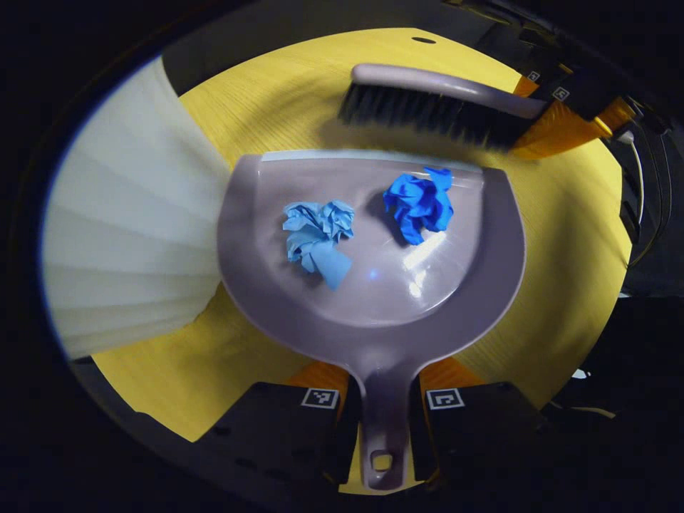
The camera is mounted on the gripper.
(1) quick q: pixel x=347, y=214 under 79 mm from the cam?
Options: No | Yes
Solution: No
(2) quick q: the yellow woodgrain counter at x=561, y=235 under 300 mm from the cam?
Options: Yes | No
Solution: Yes
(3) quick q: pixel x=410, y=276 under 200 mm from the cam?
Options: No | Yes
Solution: Yes
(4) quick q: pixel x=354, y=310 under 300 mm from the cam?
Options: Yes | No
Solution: Yes
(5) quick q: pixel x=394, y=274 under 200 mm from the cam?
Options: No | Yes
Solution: Yes
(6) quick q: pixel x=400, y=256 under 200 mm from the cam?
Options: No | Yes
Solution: Yes
